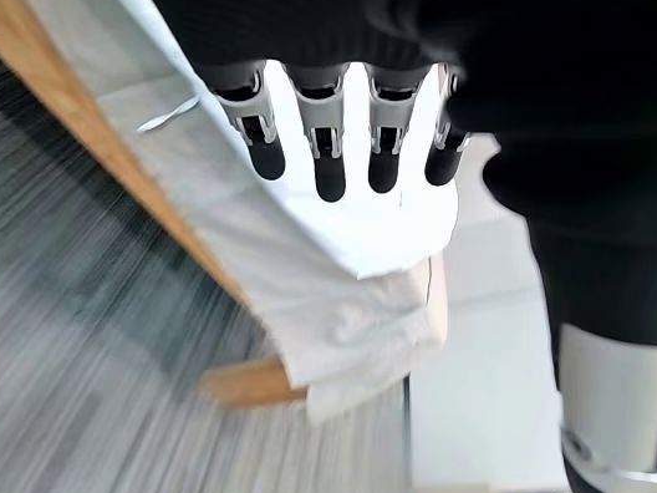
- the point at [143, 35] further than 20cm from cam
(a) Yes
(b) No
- a
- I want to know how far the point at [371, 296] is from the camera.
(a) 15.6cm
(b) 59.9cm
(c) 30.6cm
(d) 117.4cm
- b
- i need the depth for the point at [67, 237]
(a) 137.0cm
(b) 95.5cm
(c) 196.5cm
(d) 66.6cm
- d
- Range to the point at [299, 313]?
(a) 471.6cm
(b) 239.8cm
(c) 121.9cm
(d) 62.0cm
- d
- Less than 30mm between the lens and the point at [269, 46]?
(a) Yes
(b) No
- b
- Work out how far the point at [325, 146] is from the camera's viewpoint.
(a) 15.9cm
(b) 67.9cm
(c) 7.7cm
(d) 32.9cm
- a
